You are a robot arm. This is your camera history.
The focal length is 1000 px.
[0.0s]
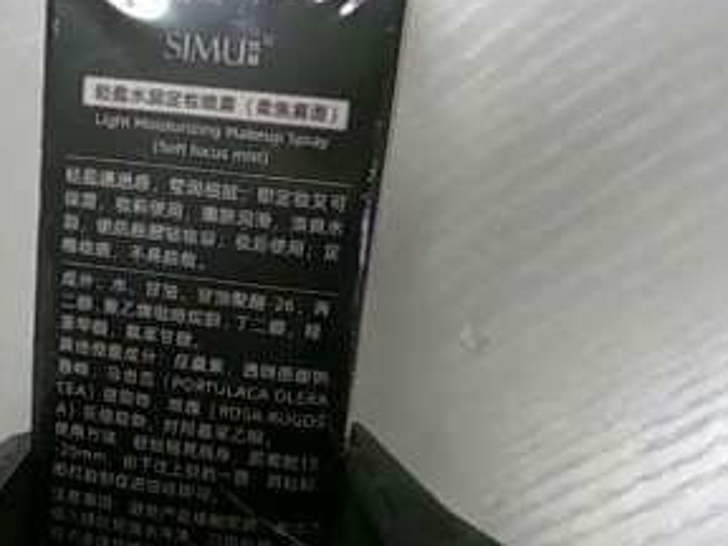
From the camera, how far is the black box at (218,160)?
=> About 117 millimeters from the camera.
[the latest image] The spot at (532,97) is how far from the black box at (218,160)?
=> Close to 60 millimeters.
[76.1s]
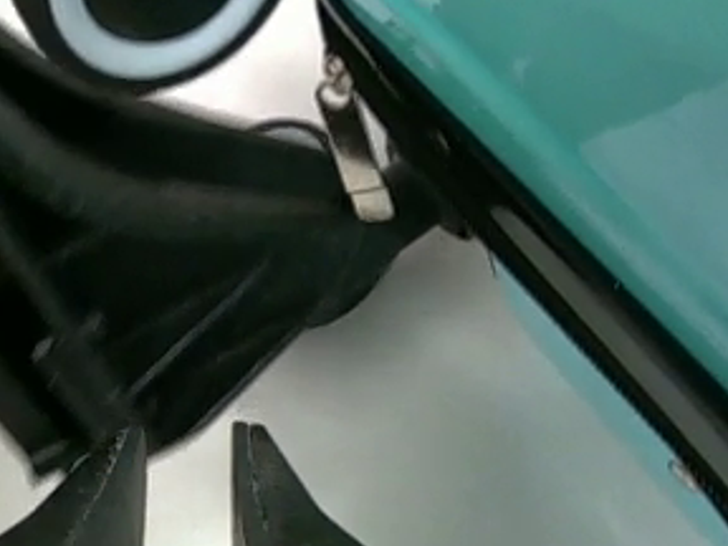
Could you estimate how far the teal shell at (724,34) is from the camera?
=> The camera is 117 millimeters from the teal shell at (724,34).
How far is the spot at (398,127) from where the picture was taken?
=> The depth is 211 millimeters.
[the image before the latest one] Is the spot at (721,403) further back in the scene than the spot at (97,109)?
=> Yes
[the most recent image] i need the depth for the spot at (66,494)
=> It's 110 millimeters away.
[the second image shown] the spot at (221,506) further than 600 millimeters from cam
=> No
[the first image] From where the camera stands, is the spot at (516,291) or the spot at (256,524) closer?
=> Looks like the spot at (256,524).
